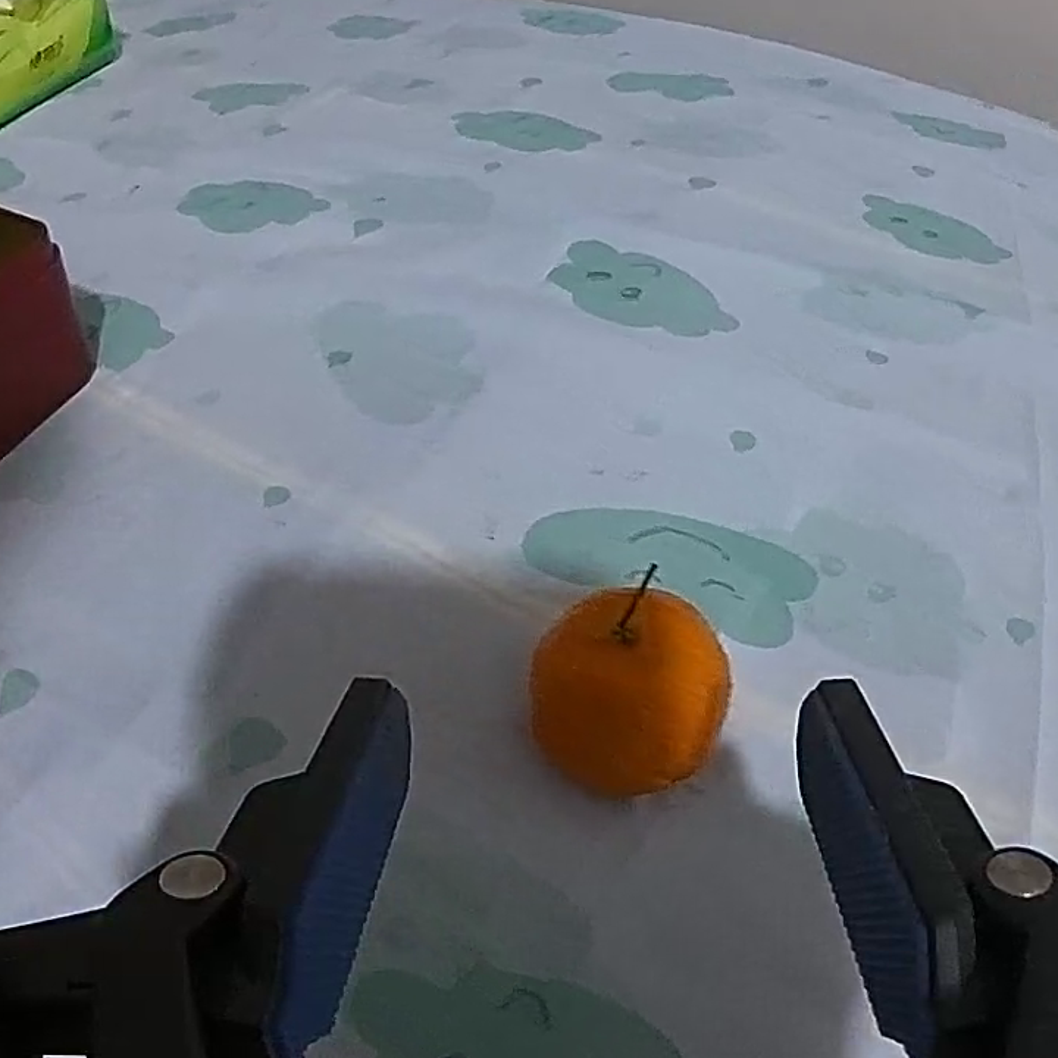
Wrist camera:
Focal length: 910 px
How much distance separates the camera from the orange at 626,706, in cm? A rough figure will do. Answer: It's 16 cm away.
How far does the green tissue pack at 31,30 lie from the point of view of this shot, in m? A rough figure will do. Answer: About 0.41 m.
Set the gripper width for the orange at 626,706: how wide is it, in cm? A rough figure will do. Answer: Looks like 4 cm.
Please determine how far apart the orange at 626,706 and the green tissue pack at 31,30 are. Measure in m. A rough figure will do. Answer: Estimated: 0.52 m.
